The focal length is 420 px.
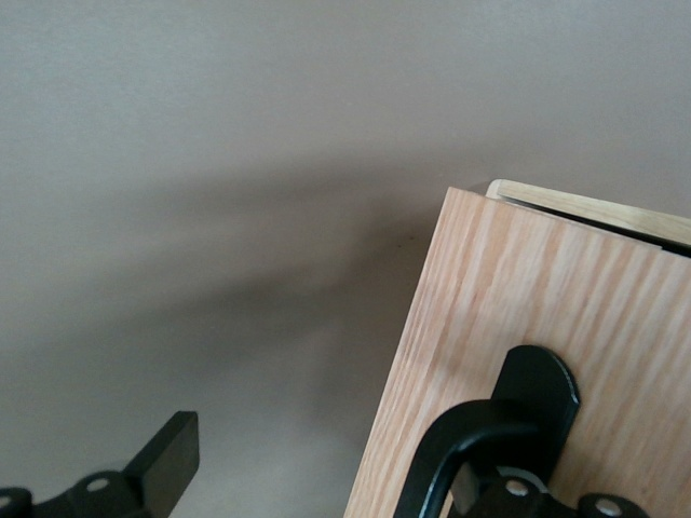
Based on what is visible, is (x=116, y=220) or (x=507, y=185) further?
(x=507, y=185)

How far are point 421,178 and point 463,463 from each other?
28.8cm

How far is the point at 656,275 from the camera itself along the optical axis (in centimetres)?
11.7

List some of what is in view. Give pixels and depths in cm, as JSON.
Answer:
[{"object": "handle", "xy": [474, 431], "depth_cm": 12.9}]

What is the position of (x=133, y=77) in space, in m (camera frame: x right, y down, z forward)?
(-0.143, -0.125, 0.277)

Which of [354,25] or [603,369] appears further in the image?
[354,25]

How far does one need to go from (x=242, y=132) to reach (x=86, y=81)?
101 millimetres

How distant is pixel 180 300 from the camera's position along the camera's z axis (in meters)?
0.334

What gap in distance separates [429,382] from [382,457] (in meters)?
0.054

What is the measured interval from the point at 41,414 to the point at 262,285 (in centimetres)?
19.6

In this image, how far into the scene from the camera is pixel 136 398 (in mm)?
347

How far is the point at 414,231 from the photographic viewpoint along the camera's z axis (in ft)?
1.278

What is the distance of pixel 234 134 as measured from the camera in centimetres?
30.9

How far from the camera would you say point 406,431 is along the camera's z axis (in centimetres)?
20.0

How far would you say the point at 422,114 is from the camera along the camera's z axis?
1.165ft

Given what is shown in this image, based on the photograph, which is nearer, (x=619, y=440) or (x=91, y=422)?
(x=619, y=440)

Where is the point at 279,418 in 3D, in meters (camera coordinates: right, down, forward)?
(-0.067, 0.148, 0.403)

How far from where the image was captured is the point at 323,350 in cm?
39.5
